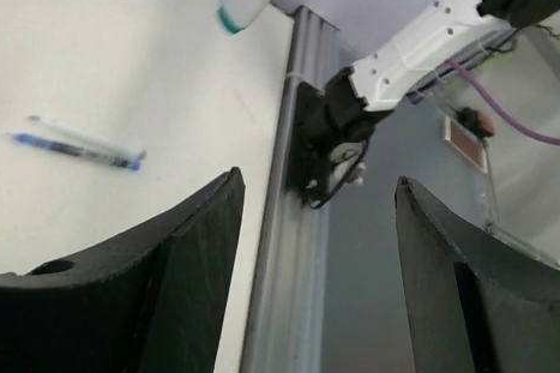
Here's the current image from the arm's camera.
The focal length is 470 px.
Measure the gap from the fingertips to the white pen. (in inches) Around 16 in to the white pen.
